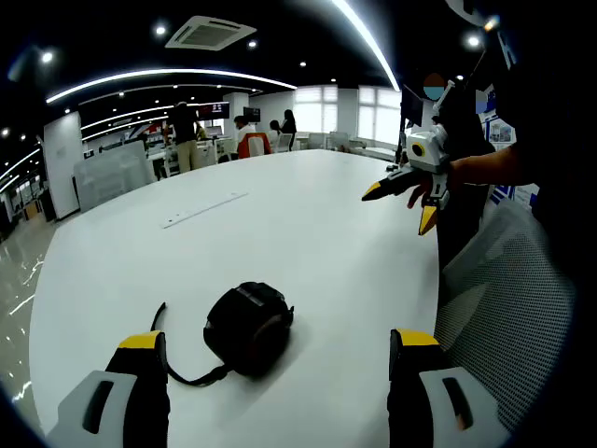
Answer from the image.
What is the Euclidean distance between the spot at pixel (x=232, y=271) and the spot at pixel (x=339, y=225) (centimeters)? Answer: Approximately 25.4 cm.
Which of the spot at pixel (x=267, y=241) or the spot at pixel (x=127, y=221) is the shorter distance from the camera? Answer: The spot at pixel (x=267, y=241).
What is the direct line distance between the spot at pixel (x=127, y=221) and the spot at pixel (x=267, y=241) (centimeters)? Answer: Approximately 49.7 cm.
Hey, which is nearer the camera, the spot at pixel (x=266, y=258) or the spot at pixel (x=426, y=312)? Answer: The spot at pixel (x=426, y=312).
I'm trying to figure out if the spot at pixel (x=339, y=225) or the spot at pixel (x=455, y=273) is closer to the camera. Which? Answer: The spot at pixel (x=455, y=273).
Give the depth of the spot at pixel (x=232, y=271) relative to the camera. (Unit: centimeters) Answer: Approximately 31.0 cm.
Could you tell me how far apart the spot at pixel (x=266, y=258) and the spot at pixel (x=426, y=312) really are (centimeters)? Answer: Approximately 27.7 cm.
